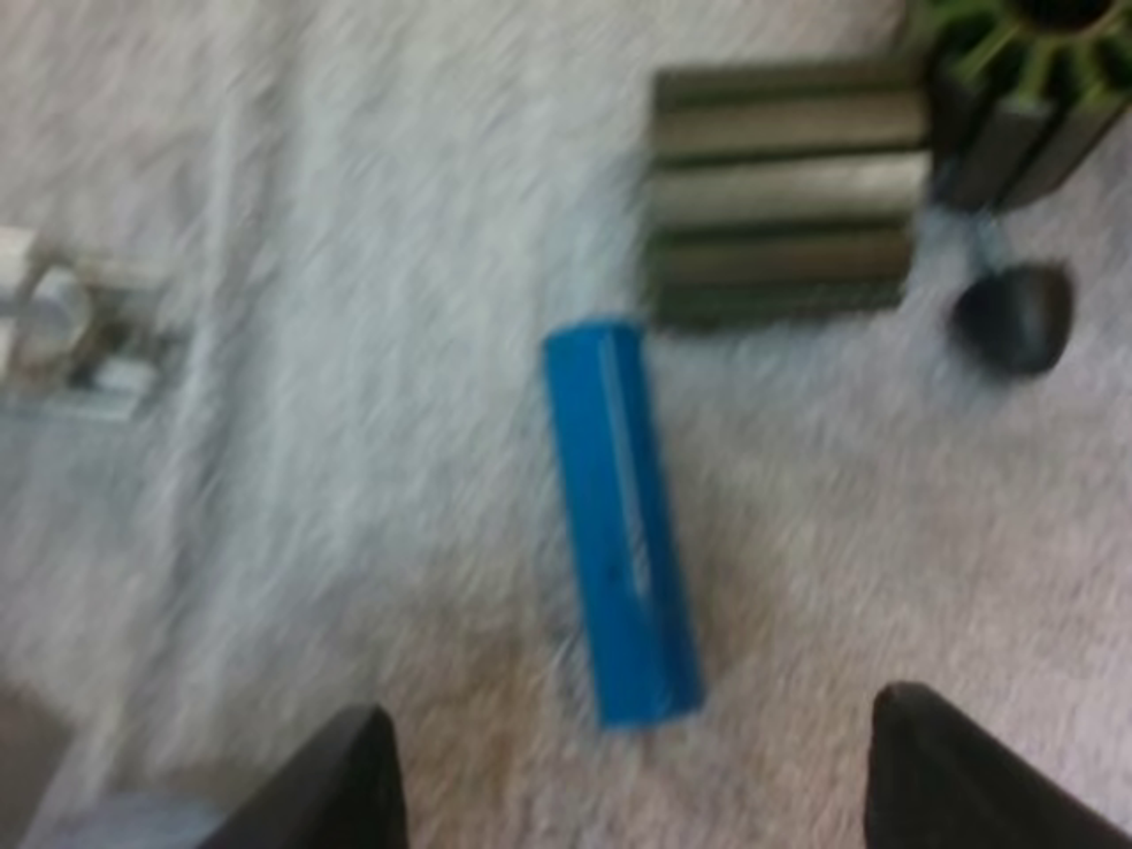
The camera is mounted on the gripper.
Picture-wise, does getting the loose blue cylinder to the dark ribbed block @ (787, 197) require moving it down or up?
Answer: up
I'm curious, is the loose blue cylinder narrower than 0.029 metres? (Y/N)
Answer: Y
To get the dark ribbed block @ (787, 197) to the horizontal middle of the wrist-camera image, which way does it need to be moved sideways?
Answer: left
